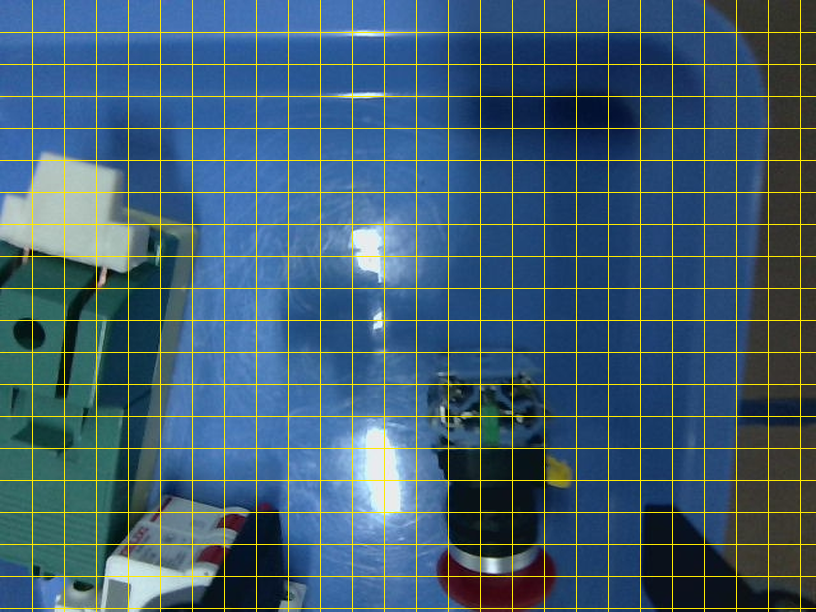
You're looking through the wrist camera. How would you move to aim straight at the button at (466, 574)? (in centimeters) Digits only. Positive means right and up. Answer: (0.3, -1.7)
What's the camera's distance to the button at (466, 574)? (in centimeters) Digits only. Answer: 16.4
